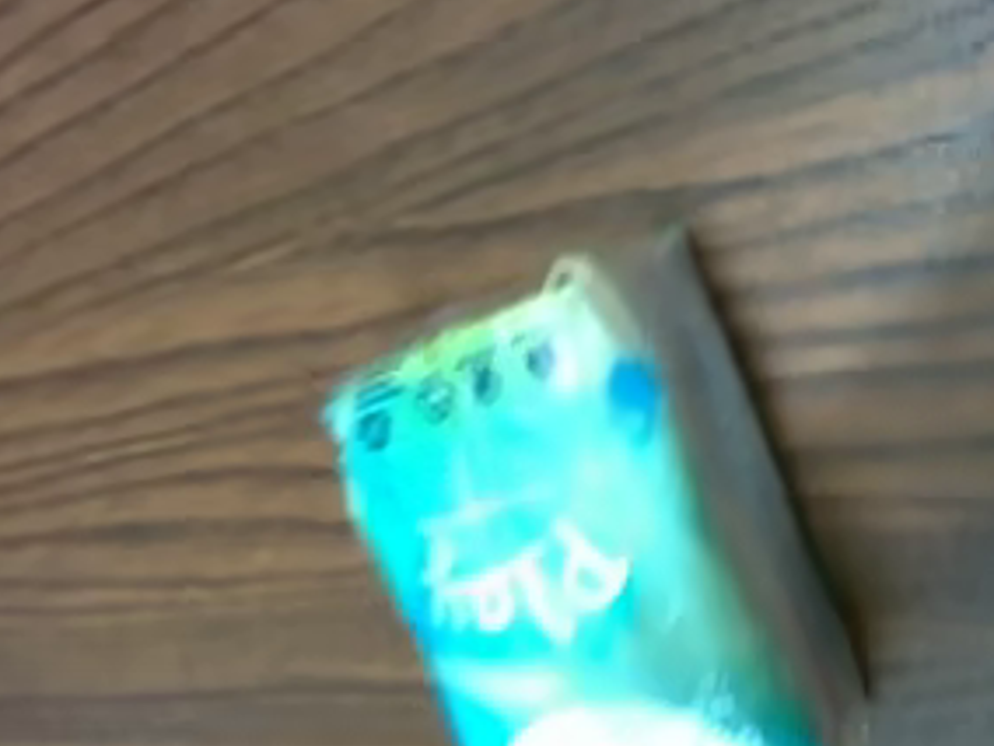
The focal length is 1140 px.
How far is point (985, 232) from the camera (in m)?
0.132
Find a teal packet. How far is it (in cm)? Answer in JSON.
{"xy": [565, 499], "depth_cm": 12.6}
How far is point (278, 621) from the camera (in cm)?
20.0
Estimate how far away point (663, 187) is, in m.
0.147
